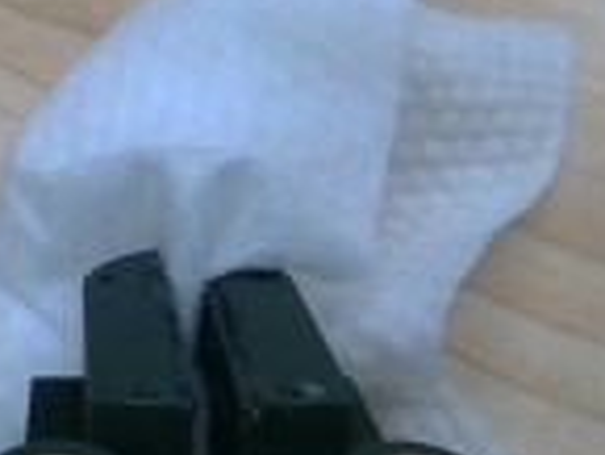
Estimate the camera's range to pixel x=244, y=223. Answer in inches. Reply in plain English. It's roughly 4.0 inches from the lens.
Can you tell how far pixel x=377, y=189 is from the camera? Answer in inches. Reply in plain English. About 4.1 inches from the camera.
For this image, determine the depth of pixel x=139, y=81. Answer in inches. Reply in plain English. Maybe 4.2 inches.
